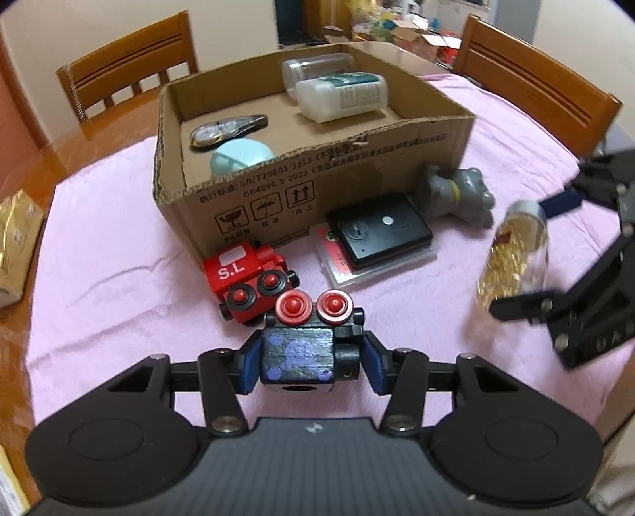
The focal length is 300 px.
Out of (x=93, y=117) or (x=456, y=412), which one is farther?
(x=93, y=117)

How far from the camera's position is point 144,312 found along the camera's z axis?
19.4cm

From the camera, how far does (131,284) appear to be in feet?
0.68

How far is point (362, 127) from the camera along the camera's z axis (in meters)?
0.28

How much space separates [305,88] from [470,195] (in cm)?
19.2

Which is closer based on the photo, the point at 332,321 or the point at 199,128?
the point at 332,321

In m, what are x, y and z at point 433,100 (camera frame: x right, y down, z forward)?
(0.113, -0.159, 0.232)

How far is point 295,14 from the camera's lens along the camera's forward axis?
2.79 m

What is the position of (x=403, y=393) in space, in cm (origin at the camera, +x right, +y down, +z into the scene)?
(2.5, 3.5, 7.4)

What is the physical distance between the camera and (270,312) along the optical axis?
14.6 centimetres

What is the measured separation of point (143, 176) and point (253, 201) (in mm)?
193

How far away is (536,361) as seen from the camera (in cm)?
16.3

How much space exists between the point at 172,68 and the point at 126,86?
0.13 m

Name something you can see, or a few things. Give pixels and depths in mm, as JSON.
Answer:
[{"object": "black toy train car", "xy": [301, 349], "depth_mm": 133}]

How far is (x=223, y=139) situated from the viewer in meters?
0.27

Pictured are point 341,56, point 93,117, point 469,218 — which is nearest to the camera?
point 469,218

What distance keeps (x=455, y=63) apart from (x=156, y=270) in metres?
0.70

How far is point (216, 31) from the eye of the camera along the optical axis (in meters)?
1.37
